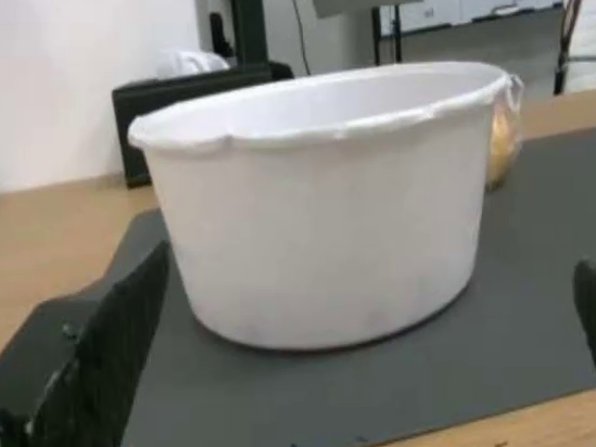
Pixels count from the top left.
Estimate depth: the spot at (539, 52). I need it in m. 3.218
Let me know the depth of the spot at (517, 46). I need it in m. 3.191
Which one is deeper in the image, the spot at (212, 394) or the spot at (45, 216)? spot at (45, 216)
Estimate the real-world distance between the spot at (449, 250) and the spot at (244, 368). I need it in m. 0.121
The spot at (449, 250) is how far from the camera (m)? 0.283
